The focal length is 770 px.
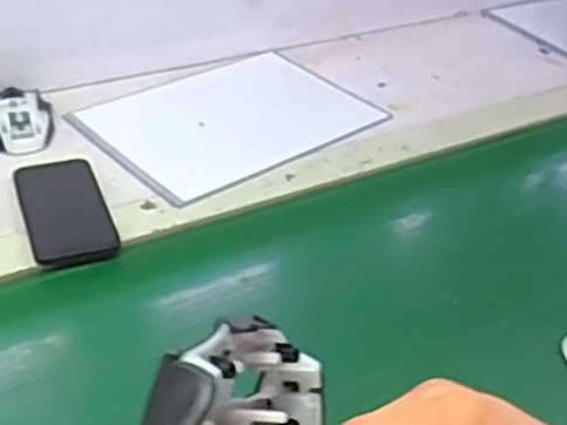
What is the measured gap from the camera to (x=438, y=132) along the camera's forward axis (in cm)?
86.7

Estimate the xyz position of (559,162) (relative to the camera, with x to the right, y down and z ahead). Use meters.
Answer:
(0.370, -0.067, 1.041)

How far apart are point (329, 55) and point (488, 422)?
0.867 metres

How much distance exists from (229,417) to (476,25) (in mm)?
950

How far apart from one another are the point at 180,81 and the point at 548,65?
48.2 cm

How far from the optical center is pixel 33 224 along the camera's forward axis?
0.667 m

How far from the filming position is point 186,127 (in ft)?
2.753

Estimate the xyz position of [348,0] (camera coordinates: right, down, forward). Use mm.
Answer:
(86, -281, 1021)

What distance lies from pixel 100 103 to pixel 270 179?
23.6 cm

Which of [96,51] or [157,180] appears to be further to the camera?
[96,51]

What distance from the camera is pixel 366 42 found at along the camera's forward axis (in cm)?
102.3

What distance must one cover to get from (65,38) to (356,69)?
0.359 m

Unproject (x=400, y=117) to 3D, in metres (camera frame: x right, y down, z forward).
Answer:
(0.134, -0.108, 0.883)

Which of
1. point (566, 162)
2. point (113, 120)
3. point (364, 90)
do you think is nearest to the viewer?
point (113, 120)

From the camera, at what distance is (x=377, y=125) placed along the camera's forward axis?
0.862 metres

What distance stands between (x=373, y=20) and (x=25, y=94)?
0.495m

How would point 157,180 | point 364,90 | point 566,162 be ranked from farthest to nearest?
1. point 566,162
2. point 364,90
3. point 157,180

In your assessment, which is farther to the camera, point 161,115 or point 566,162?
point 566,162

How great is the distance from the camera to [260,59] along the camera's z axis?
96.9 centimetres

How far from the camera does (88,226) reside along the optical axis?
0.668 meters

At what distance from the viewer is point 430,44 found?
40.29 inches

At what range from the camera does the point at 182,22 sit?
886 millimetres

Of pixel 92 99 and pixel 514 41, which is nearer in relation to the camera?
pixel 92 99
